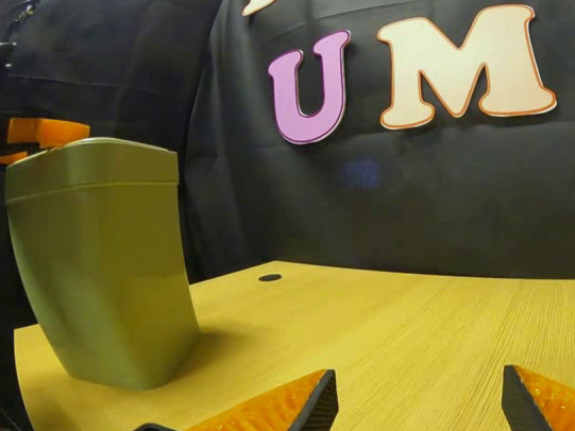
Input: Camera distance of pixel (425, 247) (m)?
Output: 0.625 metres.
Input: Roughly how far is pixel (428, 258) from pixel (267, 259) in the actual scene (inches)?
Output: 19.6 inches.
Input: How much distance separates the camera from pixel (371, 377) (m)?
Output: 0.300 metres.
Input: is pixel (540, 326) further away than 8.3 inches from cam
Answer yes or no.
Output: Yes.
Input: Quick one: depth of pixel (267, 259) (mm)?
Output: 980 millimetres.
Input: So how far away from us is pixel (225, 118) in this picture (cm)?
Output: 107.0 centimetres.
